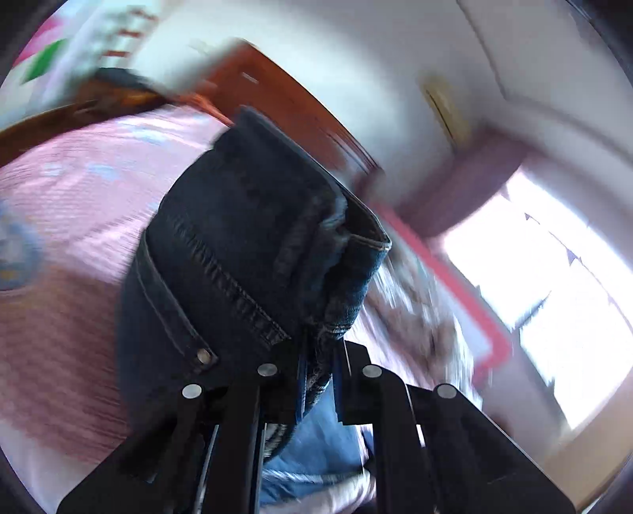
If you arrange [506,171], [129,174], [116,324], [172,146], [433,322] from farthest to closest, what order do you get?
[506,171]
[433,322]
[172,146]
[129,174]
[116,324]

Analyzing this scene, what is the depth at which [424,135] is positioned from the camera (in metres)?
2.49

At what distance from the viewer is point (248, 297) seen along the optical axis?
0.12 m

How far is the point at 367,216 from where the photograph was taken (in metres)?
0.10

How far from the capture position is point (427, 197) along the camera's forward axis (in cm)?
284.1

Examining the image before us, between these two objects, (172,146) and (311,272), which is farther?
(172,146)

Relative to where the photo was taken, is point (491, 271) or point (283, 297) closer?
point (283, 297)

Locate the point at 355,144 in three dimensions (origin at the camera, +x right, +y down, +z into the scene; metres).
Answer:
(0.390, -1.261, 2.301)

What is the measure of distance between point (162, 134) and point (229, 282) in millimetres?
831

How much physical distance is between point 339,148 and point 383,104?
0.73 m

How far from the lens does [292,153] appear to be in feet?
0.38

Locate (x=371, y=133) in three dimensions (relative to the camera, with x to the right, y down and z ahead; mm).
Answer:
(572, -1422, 2300)

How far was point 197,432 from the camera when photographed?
5.1 cm

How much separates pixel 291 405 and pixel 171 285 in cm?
11.5

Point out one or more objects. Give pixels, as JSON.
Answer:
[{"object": "bright window", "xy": [554, 285]}]

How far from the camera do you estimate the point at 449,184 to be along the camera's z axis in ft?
8.75

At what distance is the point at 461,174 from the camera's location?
8.485 feet

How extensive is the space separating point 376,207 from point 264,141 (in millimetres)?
2548
